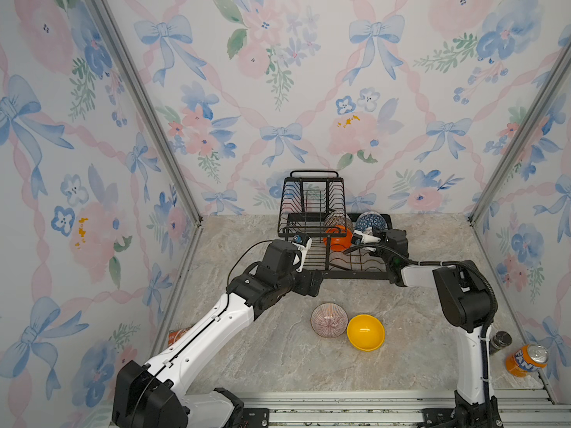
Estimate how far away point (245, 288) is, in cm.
55.3
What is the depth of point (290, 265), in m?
0.617
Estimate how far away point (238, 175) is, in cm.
110.8
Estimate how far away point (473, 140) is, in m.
1.006
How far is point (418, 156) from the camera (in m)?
1.050
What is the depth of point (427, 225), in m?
1.215
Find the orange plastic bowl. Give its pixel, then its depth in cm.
(336, 230), 83.7 cm
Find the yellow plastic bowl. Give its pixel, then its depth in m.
(366, 332), 0.880 m
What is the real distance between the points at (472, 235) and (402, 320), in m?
0.511
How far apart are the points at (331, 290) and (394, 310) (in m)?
0.222
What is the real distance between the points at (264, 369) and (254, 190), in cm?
66.9
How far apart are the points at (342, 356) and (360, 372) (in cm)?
6.9
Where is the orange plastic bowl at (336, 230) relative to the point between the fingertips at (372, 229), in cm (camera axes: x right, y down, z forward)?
-14.4, 1.7, -22.3
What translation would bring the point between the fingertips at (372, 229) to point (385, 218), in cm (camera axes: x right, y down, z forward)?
5.9, -4.8, 5.3
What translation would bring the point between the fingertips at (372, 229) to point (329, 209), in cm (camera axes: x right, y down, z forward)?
-15.5, -8.2, 7.2
